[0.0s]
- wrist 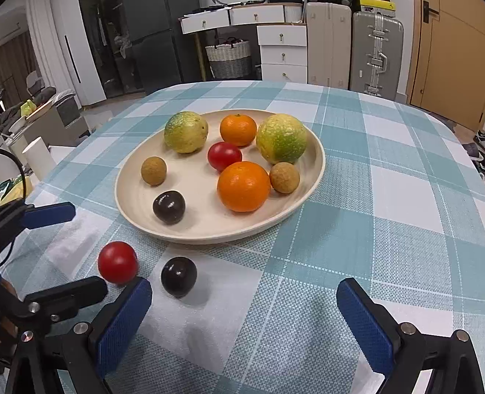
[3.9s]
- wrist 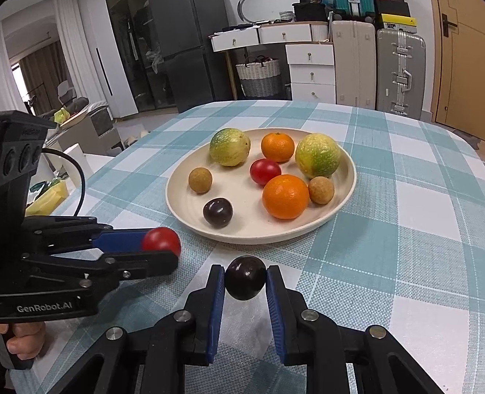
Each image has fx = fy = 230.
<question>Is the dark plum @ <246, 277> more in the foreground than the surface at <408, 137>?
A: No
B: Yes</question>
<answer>B</answer>
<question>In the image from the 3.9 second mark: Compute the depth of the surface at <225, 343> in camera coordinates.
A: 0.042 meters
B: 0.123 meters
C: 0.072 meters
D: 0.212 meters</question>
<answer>B</answer>
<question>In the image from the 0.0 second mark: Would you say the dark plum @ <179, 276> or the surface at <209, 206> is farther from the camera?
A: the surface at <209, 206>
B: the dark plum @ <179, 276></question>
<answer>A</answer>
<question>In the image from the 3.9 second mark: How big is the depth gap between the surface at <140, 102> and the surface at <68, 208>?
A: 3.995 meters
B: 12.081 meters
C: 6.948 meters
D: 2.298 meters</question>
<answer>D</answer>
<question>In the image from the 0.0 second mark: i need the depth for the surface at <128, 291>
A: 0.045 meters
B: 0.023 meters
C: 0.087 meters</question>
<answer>C</answer>
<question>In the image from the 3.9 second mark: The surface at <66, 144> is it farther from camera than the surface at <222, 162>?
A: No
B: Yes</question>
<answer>B</answer>
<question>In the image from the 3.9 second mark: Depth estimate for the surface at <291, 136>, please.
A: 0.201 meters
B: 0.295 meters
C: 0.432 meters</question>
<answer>B</answer>
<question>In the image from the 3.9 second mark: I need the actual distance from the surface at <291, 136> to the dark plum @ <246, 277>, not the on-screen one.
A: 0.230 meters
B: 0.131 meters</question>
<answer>A</answer>
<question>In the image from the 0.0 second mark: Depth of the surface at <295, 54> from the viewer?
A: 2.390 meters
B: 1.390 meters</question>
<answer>B</answer>
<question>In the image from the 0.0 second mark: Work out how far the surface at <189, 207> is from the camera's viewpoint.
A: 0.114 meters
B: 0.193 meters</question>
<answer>B</answer>
